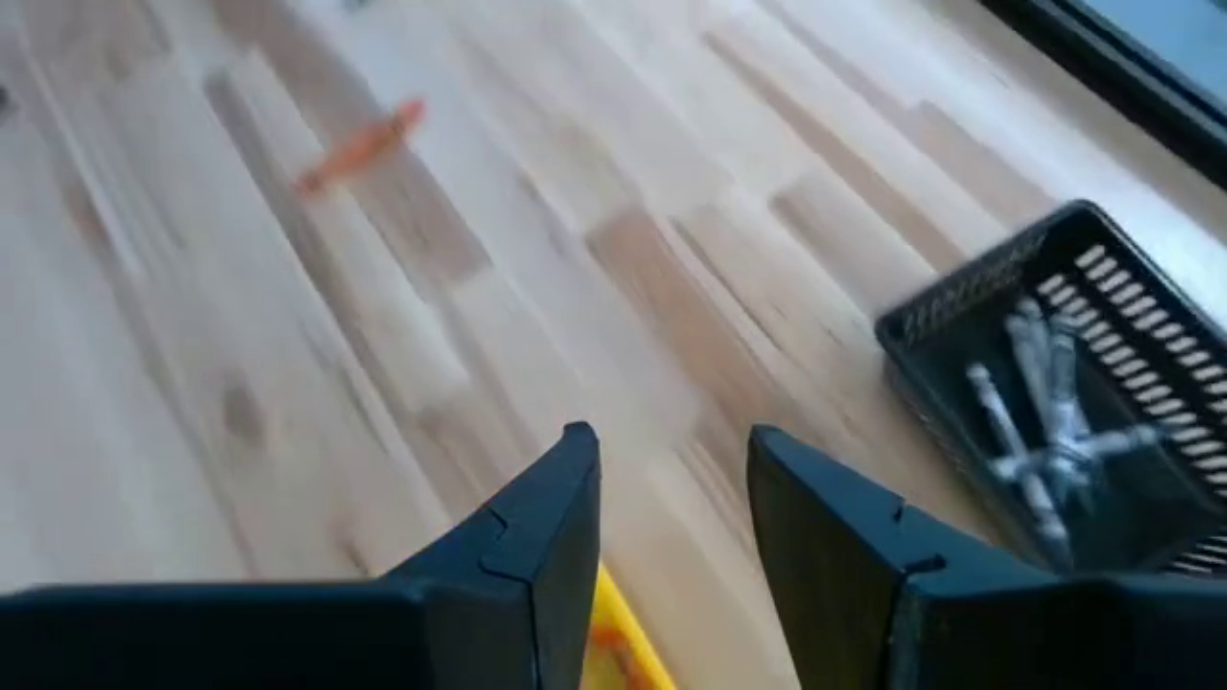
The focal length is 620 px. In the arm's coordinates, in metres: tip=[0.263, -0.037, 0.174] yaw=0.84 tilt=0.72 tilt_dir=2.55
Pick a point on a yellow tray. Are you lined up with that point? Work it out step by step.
Yellow tray: pixel (616, 650)
Where the gripper would land, going straight down: (698, 525)
Offset right in the picture ≈ -0.036 m
Offset up in the picture ≈ -0.053 m
Picture right, in the arm's axes = (cos(yaw), sin(yaw)) = (cos(0.84), sin(0.84)) = (0.667, 0.745)
Picture up, in the arm's axes = (-sin(yaw), cos(yaw)) = (-0.745, 0.667)
Move = offset right × picture right + offset up × picture up = -0.036 × (0.667, 0.745) + (-0.053) × (-0.745, 0.667) = (0.015, -0.062) m
Target = tip + move = (0.263, -0.037) + (0.015, -0.062) = (0.278, -0.099) m
Length of the move = √(0.015² + (-0.062)²) = 0.064 m
Lined up (within 0.02 m)? 0.064 ≥ 0.02, so no
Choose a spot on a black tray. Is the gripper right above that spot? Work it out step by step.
Black tray: pixel (1070, 261)
Where the gripper would land, going straight down: (698, 525)
Offset right in the picture ≈ 0.170 m
Offset up in the picture ≈ 0.110 m
Picture right, in the arm's axes = (cos(yaw), sin(yaw)) = (cos(0.84), sin(0.84)) = (0.667, 0.745)
Picture up, in the arm's axes = (-sin(yaw), cos(yaw)) = (-0.745, 0.667)
Move = offset right × picture right + offset up × picture up = 0.170 × (0.667, 0.745) + 0.110 × (-0.745, 0.667) = (0.031, 0.200) m
Target = tip + move = (0.263, -0.037) + (0.031, 0.200) = (0.294, 0.163) m
Length of the move = √(0.031² + 0.200²) = 0.202 m
Lined up (within 0.02 m)? 0.202 ≥ 0.02, so no
